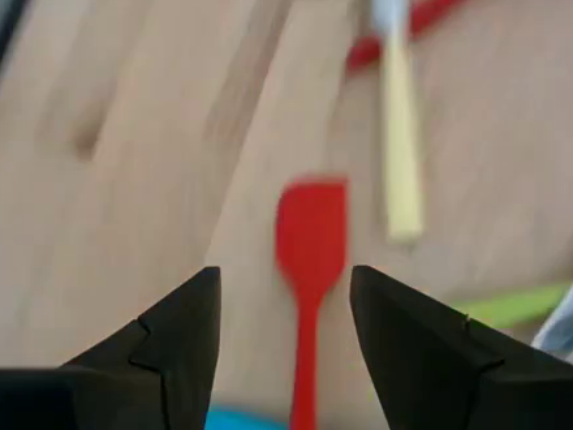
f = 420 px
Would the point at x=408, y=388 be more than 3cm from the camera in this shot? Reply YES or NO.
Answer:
YES
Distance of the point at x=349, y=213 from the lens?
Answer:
23.8cm
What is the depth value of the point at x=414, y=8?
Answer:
24.3cm
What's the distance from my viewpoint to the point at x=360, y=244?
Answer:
23.6cm
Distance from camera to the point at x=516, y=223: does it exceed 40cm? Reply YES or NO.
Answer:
NO
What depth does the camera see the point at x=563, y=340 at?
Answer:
20.7cm
